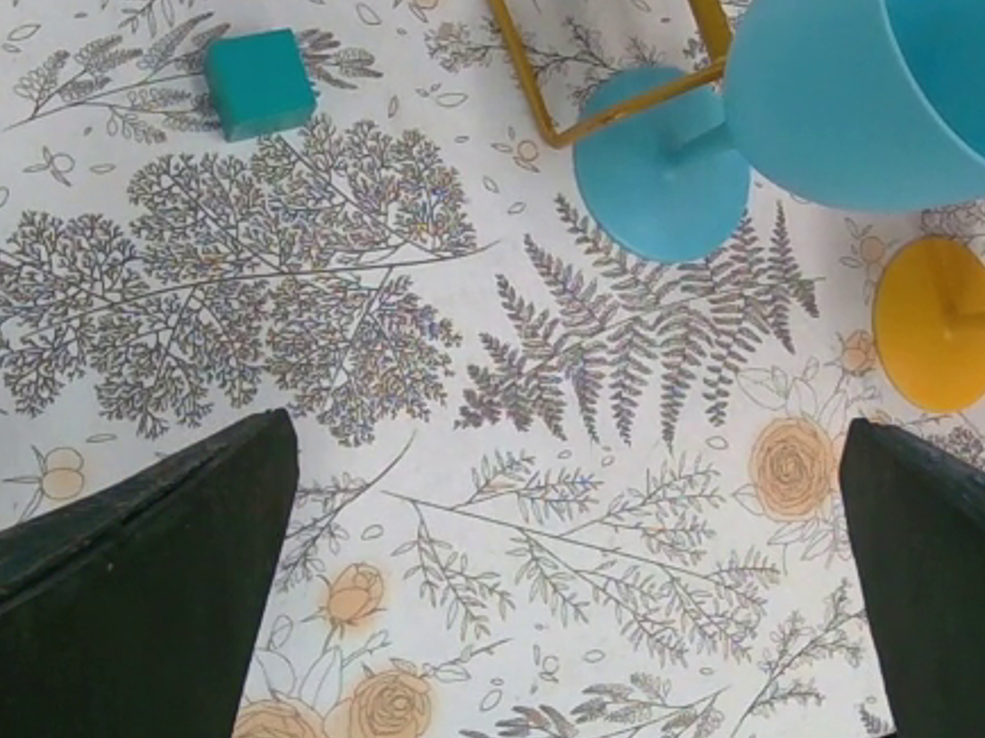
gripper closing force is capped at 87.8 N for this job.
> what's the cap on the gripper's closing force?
the closing force is capped at 87.8 N.
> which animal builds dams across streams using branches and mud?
beavers build dams out of branches and mud.
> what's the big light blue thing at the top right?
it looks like a goblet-style cup with a stem and a round base.
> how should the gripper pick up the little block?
close the jaws gently on two opposite flat sides and lift it straight up.
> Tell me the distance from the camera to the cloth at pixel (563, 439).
34.5 centimeters from the camera.
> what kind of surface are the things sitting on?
they're on a white surface printed with ferns, leafy sprigs and peach-coloured flowers.
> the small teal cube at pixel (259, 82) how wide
2.9 centimeters wide.
